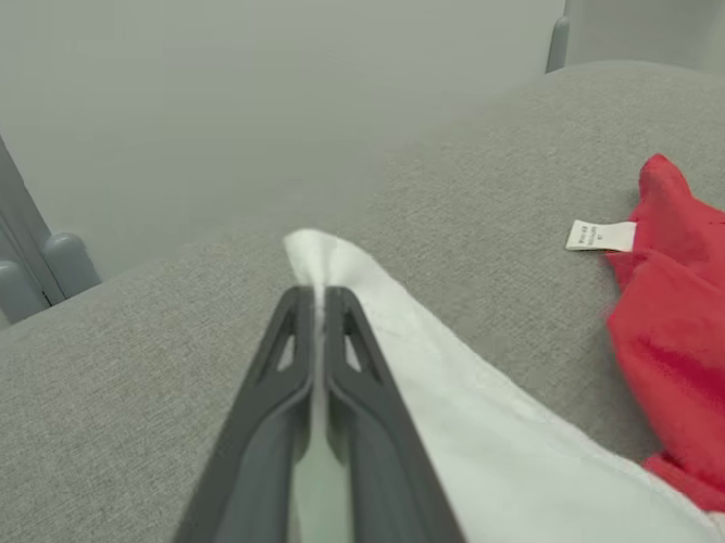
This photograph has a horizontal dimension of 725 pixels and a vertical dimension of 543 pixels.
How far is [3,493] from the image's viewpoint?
0.196 meters

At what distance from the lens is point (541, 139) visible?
408mm

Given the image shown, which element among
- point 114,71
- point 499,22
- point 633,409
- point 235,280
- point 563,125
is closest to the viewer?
point 633,409

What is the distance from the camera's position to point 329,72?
2.321 feet

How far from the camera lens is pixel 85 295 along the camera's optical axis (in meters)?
0.306

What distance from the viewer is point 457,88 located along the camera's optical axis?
90.3 centimetres

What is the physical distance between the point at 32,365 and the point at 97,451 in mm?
78

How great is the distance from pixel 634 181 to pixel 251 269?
244 millimetres

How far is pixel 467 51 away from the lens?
2.883 ft

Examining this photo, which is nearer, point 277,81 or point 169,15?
point 169,15

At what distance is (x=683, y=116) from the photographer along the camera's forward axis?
42.5cm

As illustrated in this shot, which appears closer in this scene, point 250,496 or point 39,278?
point 250,496

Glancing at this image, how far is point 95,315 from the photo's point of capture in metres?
0.284

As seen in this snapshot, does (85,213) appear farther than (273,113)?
No

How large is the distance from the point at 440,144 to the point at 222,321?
0.239 metres

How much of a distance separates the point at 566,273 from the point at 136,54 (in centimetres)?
47.2

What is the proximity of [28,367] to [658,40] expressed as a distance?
1.919m

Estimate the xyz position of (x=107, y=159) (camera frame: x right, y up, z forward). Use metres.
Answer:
(-0.280, 0.124, 0.556)

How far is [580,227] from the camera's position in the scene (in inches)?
12.35

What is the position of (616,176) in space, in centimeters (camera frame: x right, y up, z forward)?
(16.2, 6.1, 35.9)

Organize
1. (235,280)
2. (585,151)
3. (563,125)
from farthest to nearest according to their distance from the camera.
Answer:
(563,125) → (585,151) → (235,280)

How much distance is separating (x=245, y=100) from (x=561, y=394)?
1.769 feet

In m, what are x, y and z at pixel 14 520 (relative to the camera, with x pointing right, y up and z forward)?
(-0.133, -0.097, 0.187)
